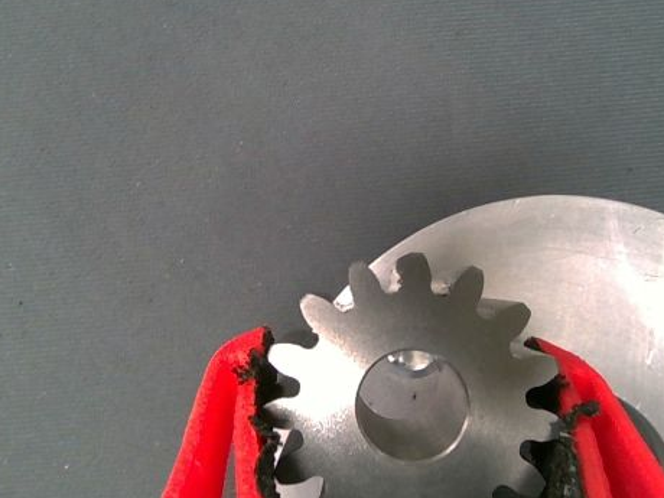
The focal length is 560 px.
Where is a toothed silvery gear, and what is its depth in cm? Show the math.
Location: (410, 464)
Opposite edges: (275, 402), (533, 409)
Span in pixels = sqrt((533 - 275)^2 + (409 - 402)^2) = 258 px
Actual span: about 3.6 cm
Distance = focal length * actual span / span in pixels = 560 * 3.6 / 258 = 7.8 cm
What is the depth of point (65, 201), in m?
0.138
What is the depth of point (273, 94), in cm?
14.0
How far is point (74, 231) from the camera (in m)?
0.138
